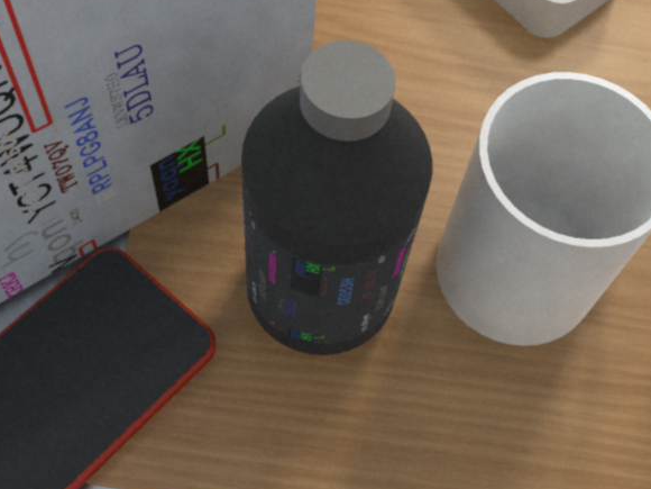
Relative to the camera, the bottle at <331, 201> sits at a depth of 32 centimetres.
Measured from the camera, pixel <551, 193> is 46 centimetres away.
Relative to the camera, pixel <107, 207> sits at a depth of 43 centimetres.
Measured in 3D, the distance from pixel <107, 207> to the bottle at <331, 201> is 14 centimetres.
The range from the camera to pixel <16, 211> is 39 centimetres.
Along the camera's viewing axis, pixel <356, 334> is 42 centimetres out.
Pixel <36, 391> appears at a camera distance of 41 centimetres.
